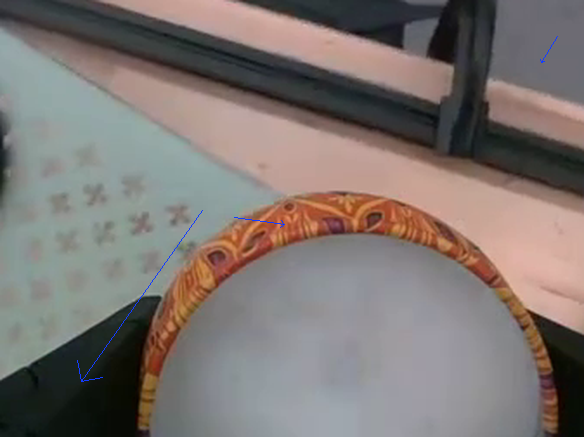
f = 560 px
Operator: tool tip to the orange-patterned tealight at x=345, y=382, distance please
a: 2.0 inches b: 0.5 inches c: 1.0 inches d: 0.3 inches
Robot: c
